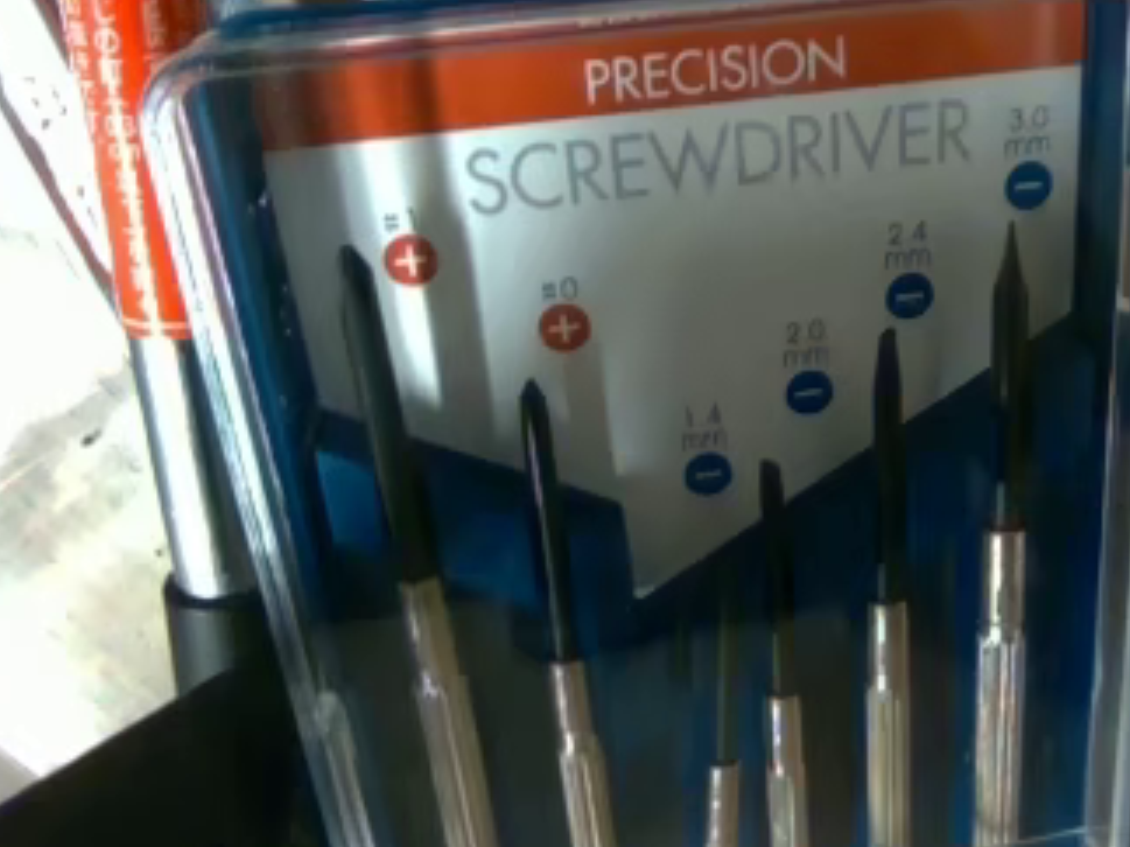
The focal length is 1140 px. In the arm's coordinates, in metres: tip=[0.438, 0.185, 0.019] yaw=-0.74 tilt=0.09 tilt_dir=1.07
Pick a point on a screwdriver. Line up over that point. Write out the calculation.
Screwdriver: pixel (585, 792)
Where the gripper would land: (725, 765)
Error right in the picture ~ -0.011 m
Error up in the picture ~ 0.001 m
Picture right, in the arm's axes = (cos(yaw), sin(yaw)) = (cos(-0.74), sin(-0.74)) = (0.738, -0.674)
Picture up, in the arm's axes = (-sin(yaw), cos(yaw)) = (0.674, 0.738)
Move = error right * picture right + error up * picture up = -0.011 * (0.738, -0.674) + 0.001 * (0.674, 0.738) = (-0.007, 0.008) m
New position = tip + move = (0.438, 0.185) + (-0.007, 0.008) = (0.431, 0.193) m
Distance to move = sqrt((-0.007)**2 + 0.008**2) = 0.011 m
Lined up before moving (within 0.02 m)? 0.011 < 0.02, so yes
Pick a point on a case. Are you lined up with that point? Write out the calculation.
Case: pixel (662, 183)
Where the gripper would land: (725, 765)
Error right in the picture ~ -0.004 m
Error up in the picture ~ 0.049 m
Picture right, in the arm's axes = (cos(yaw), sin(yaw)) = (cos(-0.74), sin(-0.74)) = (0.738, -0.674)
Picture up, in the arm's axes = (-sin(yaw), cos(yaw)) = (0.674, 0.738)
Move = error right * picture right + error up * picture up = -0.004 * (0.738, -0.674) + 0.049 * (0.674, 0.738) = (0.030, 0.039) m
New position = tip + move = (0.438, 0.185) + (0.030, 0.039) = (0.468, 0.224) m
Distance to move = sqrt(0.030**2 + 0.039**2) = 0.049 m
Lined up (within 0.02 m)? 0.049 >= 0.02, so no
